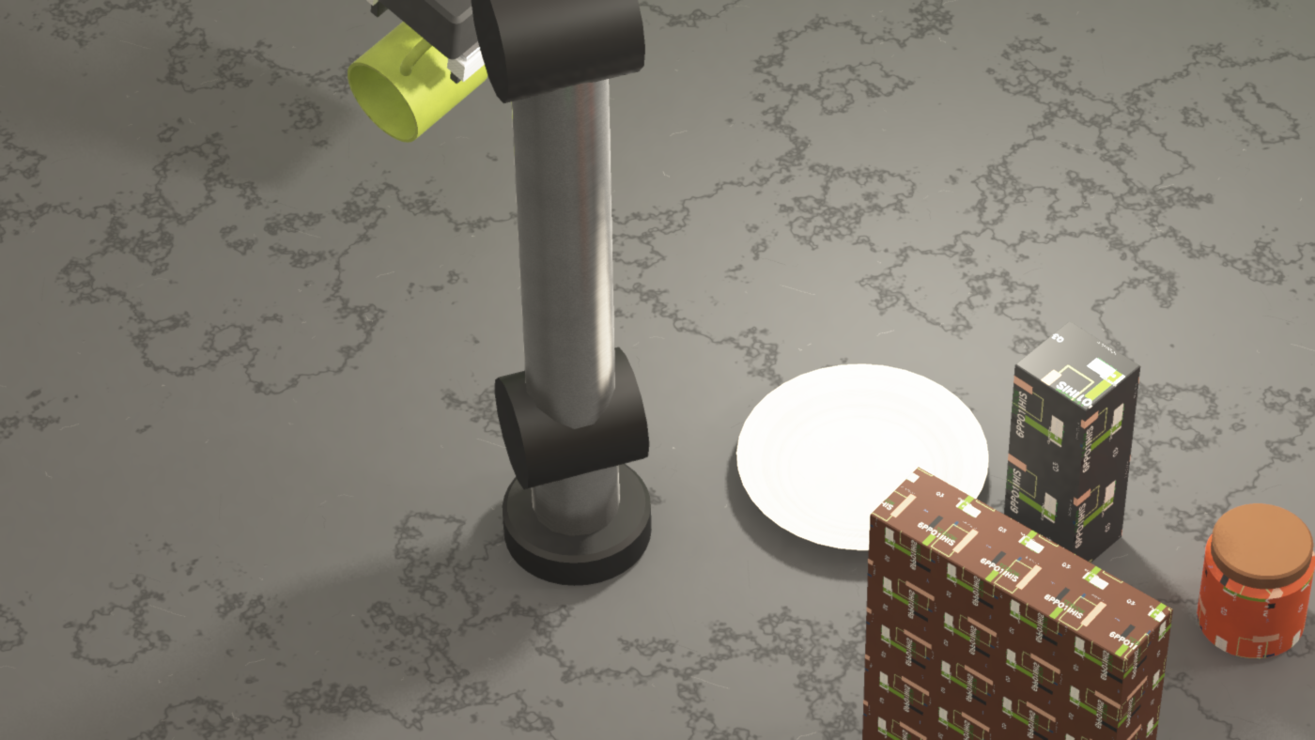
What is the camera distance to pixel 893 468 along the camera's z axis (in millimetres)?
2834

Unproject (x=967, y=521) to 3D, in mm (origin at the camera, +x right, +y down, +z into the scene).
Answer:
(212, 104, 2439)

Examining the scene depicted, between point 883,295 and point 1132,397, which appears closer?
point 1132,397

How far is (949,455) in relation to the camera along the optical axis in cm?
283.5

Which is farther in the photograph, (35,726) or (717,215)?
(717,215)

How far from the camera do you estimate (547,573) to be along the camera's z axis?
275.3 centimetres

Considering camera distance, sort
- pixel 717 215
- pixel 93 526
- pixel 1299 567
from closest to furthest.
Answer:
pixel 1299 567 < pixel 93 526 < pixel 717 215

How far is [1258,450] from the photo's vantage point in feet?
9.334

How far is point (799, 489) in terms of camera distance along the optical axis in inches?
111.05

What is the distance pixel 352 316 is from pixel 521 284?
0.426 metres

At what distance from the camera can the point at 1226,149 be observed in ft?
10.130

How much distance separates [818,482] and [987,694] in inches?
15.09

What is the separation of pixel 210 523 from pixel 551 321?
1.307ft

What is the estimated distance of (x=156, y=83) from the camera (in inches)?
125.08

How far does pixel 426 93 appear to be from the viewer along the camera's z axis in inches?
116.05

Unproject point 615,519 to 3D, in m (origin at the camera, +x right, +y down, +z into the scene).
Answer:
(-0.032, 0.116, 2.762)

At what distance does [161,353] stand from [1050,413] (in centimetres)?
76.2
